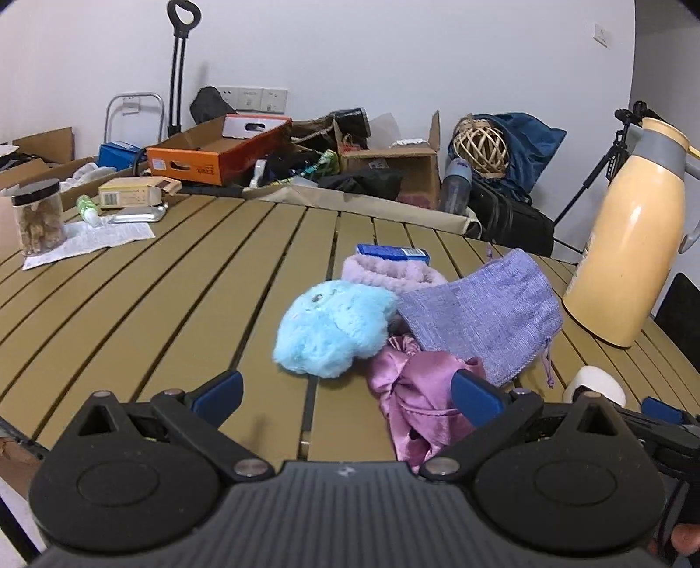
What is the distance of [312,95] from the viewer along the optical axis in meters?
0.97

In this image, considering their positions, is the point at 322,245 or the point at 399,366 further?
the point at 322,245

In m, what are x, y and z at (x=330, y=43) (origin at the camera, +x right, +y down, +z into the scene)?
(-0.060, -0.842, 0.874)

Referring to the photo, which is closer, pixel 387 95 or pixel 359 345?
pixel 359 345

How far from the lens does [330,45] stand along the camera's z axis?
0.88m

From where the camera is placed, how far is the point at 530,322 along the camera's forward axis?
0.799 feet

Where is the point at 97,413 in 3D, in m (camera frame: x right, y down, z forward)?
(-0.075, 0.036, 0.071)

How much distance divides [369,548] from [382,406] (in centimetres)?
17.7

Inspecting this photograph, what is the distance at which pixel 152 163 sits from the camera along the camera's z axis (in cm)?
62.4

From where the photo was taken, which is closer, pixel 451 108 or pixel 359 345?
pixel 359 345

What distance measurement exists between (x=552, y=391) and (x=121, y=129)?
1.52 m

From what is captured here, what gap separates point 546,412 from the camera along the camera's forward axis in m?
0.08

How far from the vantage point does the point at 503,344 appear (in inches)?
9.37

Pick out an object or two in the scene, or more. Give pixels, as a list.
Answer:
- pale pink fluffy band (390,273)

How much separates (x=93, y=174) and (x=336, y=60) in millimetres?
865

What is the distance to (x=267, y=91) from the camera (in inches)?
37.72

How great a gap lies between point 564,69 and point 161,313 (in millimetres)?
1482

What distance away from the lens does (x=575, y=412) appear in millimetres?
73
